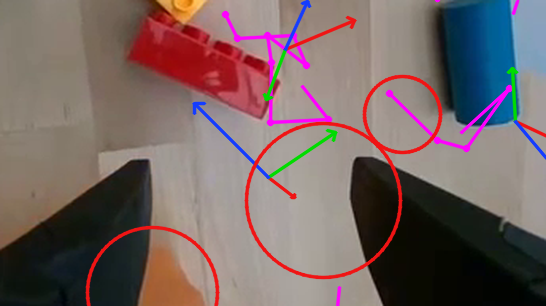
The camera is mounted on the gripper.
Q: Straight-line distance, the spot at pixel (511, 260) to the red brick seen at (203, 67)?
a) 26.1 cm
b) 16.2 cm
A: b
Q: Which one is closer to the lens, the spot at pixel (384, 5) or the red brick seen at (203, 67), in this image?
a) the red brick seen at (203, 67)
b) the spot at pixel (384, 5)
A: a
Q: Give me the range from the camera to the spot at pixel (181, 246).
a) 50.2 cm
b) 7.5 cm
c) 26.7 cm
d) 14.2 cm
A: c
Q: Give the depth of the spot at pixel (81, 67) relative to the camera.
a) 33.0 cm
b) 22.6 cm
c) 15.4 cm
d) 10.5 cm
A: b
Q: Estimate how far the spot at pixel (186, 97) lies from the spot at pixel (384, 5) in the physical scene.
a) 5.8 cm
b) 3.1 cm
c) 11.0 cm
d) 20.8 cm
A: c
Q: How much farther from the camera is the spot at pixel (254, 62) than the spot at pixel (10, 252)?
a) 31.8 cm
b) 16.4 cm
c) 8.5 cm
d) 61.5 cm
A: b
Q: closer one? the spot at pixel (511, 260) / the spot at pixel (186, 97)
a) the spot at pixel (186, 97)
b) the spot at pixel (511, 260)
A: b
